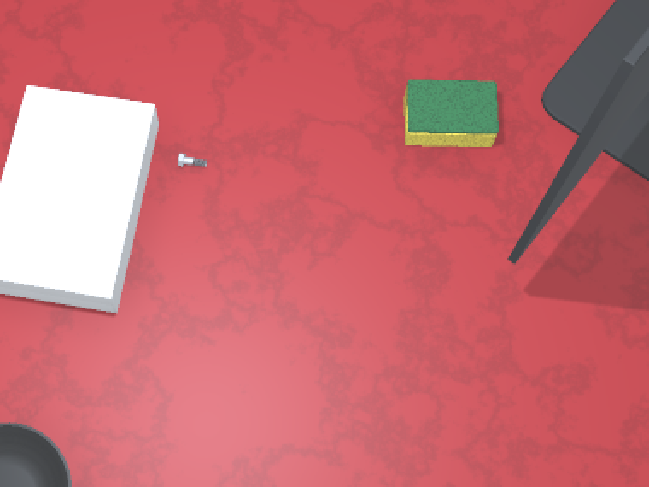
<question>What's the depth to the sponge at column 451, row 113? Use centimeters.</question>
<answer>about 119.5 centimeters</answer>
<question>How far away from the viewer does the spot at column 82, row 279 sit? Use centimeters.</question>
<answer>about 110.2 centimeters</answer>
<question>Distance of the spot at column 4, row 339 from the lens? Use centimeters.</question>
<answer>about 112.8 centimeters</answer>
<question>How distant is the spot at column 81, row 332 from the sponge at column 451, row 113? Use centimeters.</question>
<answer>about 43.1 centimeters</answer>
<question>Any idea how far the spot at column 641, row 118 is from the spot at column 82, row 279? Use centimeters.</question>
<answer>about 59.1 centimeters</answer>
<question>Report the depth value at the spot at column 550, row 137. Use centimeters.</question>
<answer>about 123.3 centimeters</answer>
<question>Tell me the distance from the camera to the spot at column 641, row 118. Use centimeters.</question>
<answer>about 123.3 centimeters</answer>
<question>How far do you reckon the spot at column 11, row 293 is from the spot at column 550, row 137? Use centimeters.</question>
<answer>about 57.3 centimeters</answer>
